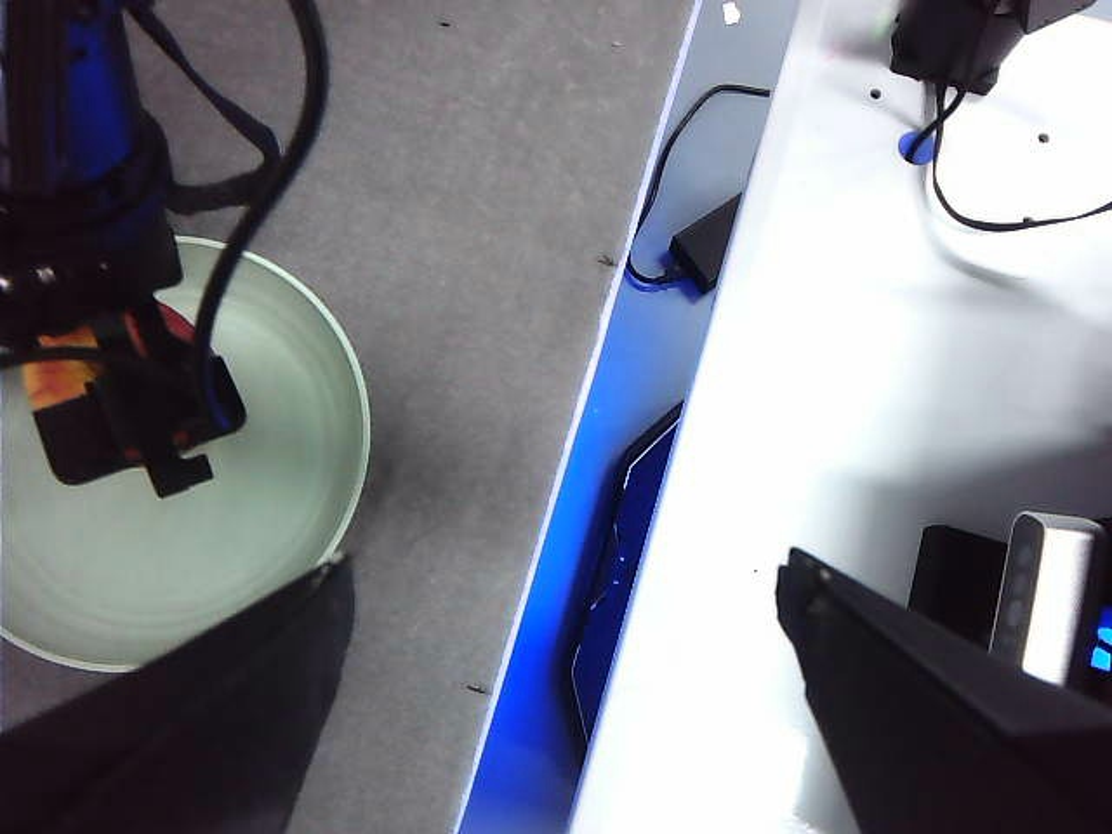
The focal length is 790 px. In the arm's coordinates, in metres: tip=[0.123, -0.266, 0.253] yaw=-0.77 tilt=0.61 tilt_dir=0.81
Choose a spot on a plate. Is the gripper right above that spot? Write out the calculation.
Plate: pixel (296, 402)
Where the gripper would land: (577, 604)
Gap right in the picture ≈ -0.134 m
Gap up in the picture ≈ 0.097 m
Picture right, in the arm's axes = (cos(yaw), sin(yaw)) = (cos(-0.77), sin(-0.77)) = (0.718, -0.696)
Picture up, in the arm's axes = (-sin(yaw), cos(yaw)) = (0.696, 0.718)
Move = gap right · picture right + gap up · picture up = -0.134 · (0.718, -0.696) + 0.097 · (0.696, 0.718) = (-0.029, 0.163) m
New position = tip + move = (0.123, -0.266) + (-0.029, 0.163) = (0.094, -0.103) m
Length of the move = √((-0.029)² + 0.163²) = 0.166 m
Lined up (within 0.02 m)? 0.166 ≥ 0.02, so no
